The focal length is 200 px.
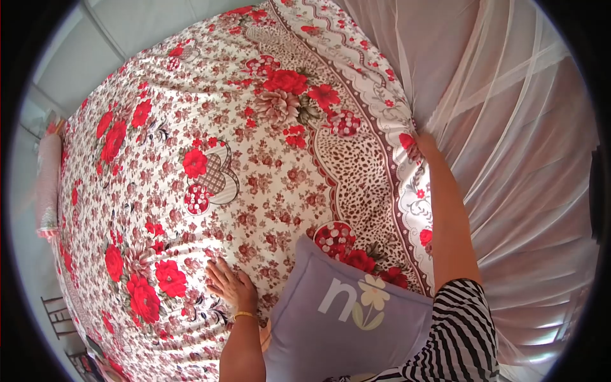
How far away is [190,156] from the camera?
1.492 ft

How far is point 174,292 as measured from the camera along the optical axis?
0.399 metres

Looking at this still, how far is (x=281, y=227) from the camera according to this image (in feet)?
1.488

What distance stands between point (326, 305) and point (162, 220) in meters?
0.464

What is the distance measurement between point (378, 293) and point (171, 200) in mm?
566

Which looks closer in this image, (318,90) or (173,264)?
(173,264)

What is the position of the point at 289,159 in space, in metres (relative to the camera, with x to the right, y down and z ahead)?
(-0.042, -0.085, 0.467)

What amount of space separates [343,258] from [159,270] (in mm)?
509

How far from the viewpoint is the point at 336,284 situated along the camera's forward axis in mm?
348

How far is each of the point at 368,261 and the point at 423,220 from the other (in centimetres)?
18.4

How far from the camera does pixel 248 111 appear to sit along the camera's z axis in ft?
1.594

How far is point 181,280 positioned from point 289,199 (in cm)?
37.5

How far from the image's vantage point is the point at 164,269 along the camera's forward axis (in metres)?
0.403

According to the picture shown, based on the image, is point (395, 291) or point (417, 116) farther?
point (417, 116)

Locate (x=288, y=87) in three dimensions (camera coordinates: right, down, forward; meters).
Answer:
(-0.054, -0.308, 0.501)

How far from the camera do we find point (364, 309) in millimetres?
334

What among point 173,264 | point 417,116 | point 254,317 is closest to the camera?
point 254,317

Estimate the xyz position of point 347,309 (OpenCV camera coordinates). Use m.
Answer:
(0.078, 0.224, 0.329)

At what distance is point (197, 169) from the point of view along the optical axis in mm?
454

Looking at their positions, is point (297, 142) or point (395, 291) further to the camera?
point (297, 142)

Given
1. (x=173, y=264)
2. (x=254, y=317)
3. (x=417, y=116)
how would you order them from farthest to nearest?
(x=417, y=116), (x=173, y=264), (x=254, y=317)

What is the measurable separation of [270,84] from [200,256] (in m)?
0.514

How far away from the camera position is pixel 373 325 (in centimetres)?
32.1
